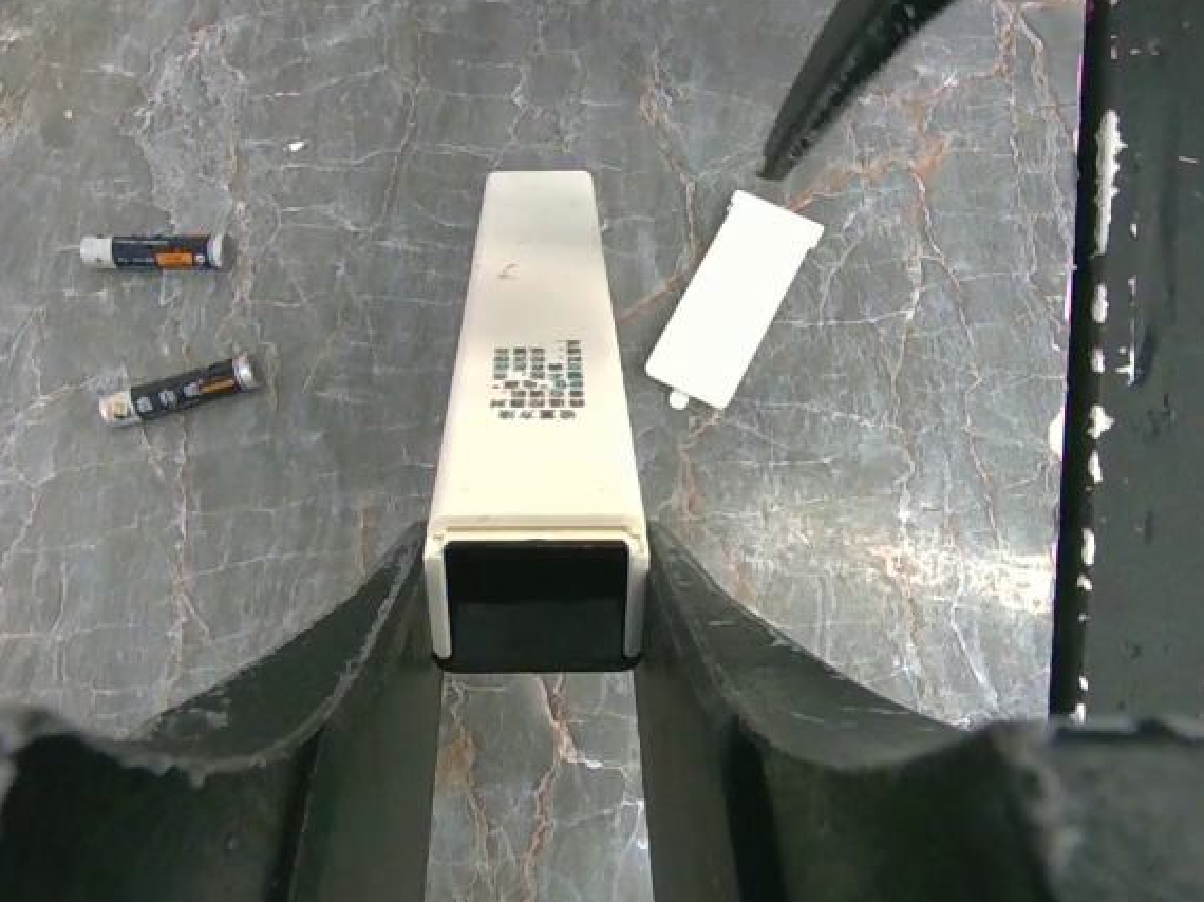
- What horizontal direction, left or right, takes the white remote control to the white battery cover at (x=734, y=298) in this picture?
- Right
- The white battery cover at (x=734, y=298) is fixed. To meet it, should the white remote control go farther from the camera or closer to the camera? Reply with one of those two words.
- Farther
- Is the 5 centimetres finger gap too small to fit the white battery cover at (x=734, y=298)?
- No
